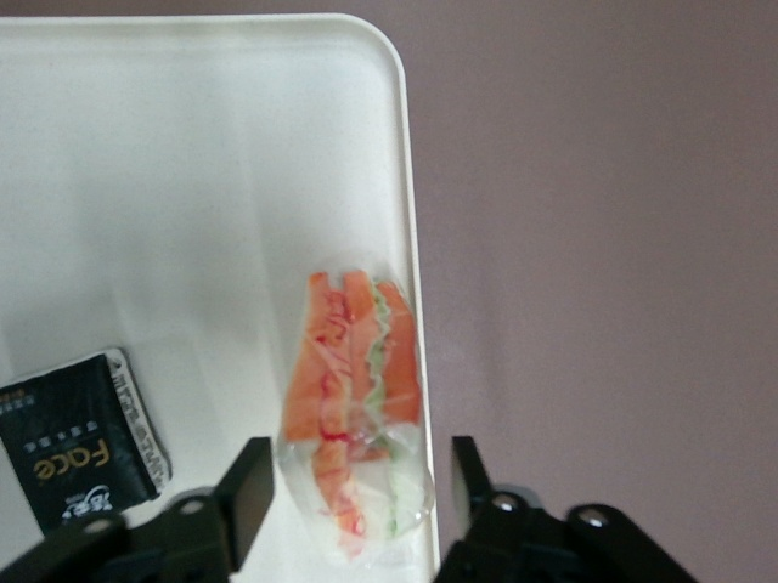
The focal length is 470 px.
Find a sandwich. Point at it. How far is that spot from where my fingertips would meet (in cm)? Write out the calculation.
Where the fingertips would meet: at (364, 452), depth ≈ 15.5 cm
Sandwich: at (355, 401), depth ≈ 17.3 cm
Ahead = object depth - fingertip depth = 17.3 - 15.5 = 1.8 cm
Right of the fingertips ≈ -0.5 cm
Down from the fingertips ≈ -1.3 cm
Total distance = sqrt(ahead^2 + right^2 + down^2) = sqrt(1.8^2 + (-0.5)^2 + (-1.3)^2) = 2.3 cm
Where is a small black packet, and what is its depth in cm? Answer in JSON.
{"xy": [80, 443], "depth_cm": 20.8}
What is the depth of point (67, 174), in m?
0.231
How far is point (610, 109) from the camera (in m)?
0.263
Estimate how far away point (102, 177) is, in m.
0.233
